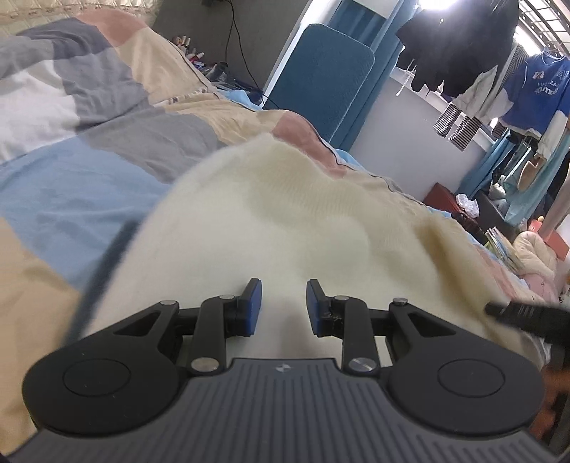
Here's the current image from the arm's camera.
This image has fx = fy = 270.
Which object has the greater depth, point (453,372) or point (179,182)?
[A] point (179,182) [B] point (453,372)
[A]
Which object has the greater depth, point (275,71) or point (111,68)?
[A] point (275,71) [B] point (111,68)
[A]
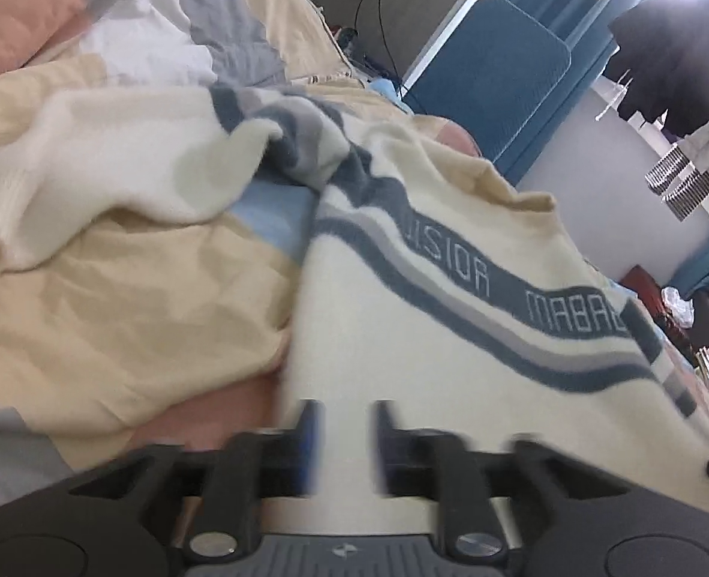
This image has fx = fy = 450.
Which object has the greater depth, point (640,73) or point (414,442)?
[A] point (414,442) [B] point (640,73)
[B]
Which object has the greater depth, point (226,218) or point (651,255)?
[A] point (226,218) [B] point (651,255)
[B]
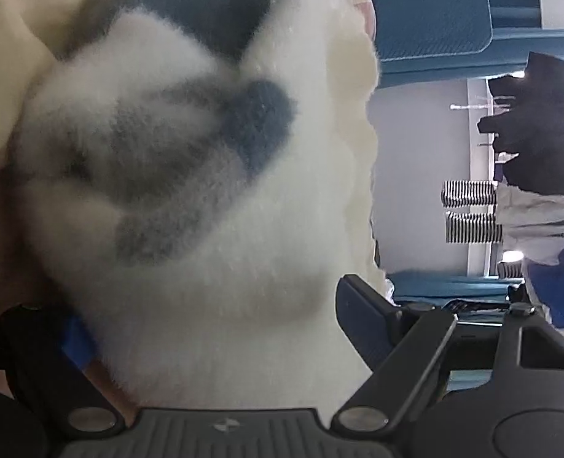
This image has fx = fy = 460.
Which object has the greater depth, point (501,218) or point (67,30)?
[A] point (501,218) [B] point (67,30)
[A]
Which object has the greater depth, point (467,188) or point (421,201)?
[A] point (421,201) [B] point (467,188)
[A]
